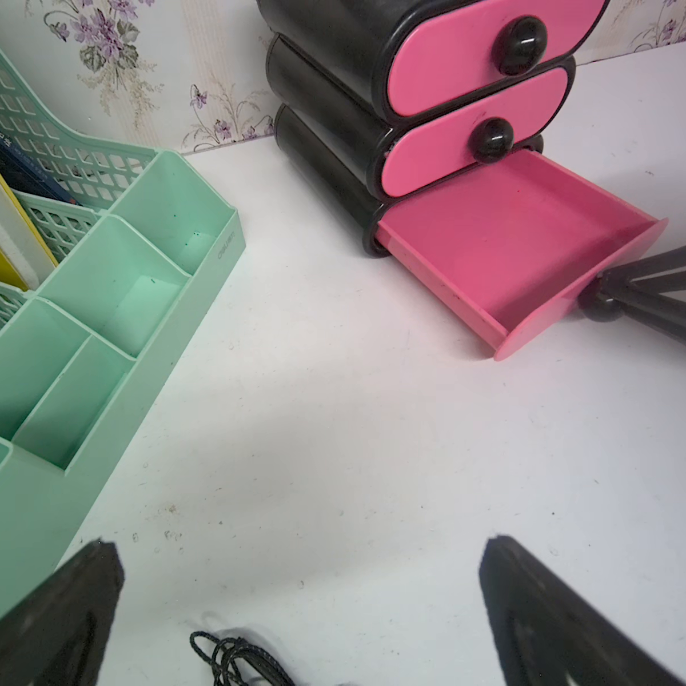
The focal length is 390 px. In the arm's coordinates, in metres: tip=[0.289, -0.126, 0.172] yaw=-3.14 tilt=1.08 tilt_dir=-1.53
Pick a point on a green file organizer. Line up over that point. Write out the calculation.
Green file organizer: at (175, 332)
Spot straight below the gripper: (319, 597)
Offset right in the image: about -0.111 m
Offset up in the image: about 0.168 m
Image right, in the arm's axes = (cos(yaw), sin(yaw)) = (cos(-3.14), sin(-3.14)) = (-1.000, -0.002)
Image up, in the arm's axes = (-sin(yaw), cos(yaw)) = (0.002, -1.000)
Move = offset right * image right + offset up * image up = -0.111 * (-1.000, -0.002) + 0.168 * (0.002, -1.000) = (0.111, -0.168) m
New position = tip + move = (0.289, -0.126) + (0.111, -0.168) = (0.400, -0.294) m
Length of the move = sqrt(0.111^2 + (-0.168)^2) = 0.201 m
Already lined up (within 0.02 m)? 0.201 >= 0.02, so no
